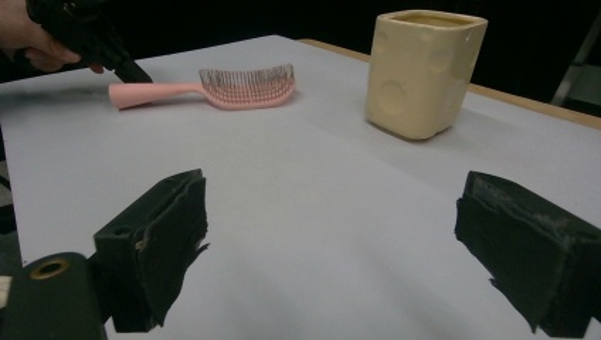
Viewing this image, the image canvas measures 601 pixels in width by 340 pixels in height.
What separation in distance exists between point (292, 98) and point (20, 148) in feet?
0.977

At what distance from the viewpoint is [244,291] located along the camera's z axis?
0.178 metres

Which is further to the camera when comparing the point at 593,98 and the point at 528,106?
the point at 593,98

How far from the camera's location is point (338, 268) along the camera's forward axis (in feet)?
0.627

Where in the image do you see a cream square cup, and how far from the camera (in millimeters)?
(424, 71), 268 millimeters

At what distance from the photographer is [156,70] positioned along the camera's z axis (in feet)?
1.638

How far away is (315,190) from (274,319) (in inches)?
4.38

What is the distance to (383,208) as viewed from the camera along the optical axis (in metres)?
0.234

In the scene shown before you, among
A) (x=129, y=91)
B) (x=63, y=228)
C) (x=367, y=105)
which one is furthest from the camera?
(x=129, y=91)

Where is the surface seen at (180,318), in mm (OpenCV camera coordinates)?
(-64, 80, 165)

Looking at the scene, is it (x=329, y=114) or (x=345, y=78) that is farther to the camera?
(x=345, y=78)

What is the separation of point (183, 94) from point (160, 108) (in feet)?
0.108

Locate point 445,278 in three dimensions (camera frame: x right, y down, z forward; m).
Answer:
(0.088, 0.066, 0.185)

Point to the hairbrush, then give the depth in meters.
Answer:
(241, 88), 0.390 meters

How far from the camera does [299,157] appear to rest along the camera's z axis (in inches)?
11.46

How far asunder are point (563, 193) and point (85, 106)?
0.513 metres

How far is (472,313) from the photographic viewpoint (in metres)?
0.167

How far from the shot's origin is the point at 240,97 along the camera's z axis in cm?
38.1

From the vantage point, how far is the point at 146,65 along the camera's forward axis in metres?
0.518
